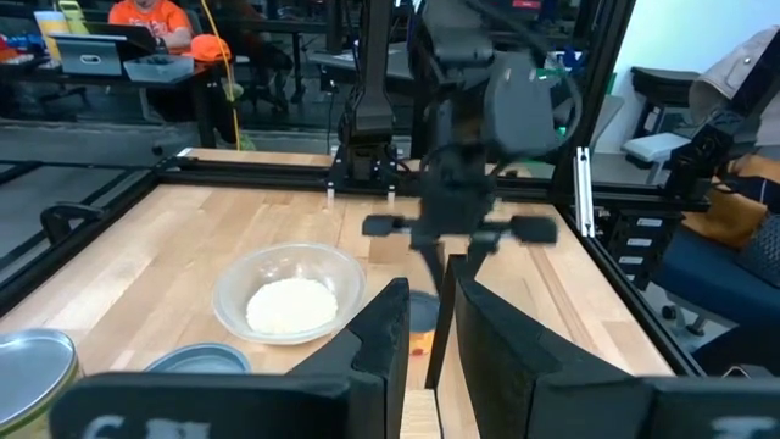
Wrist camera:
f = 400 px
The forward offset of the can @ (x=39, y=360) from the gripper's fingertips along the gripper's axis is 8.0 cm.
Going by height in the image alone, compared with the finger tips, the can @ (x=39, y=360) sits lower.
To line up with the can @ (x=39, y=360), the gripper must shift left.
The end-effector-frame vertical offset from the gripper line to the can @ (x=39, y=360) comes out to 8.9 cm down.
